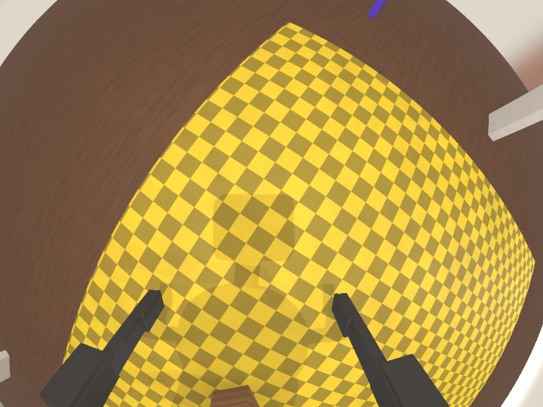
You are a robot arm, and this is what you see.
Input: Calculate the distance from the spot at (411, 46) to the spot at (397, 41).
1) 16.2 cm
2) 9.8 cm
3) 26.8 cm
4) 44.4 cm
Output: 1
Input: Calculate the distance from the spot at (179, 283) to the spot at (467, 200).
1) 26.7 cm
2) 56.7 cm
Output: 1
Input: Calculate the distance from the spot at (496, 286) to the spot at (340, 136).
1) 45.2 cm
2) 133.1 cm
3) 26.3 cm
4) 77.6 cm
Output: 3
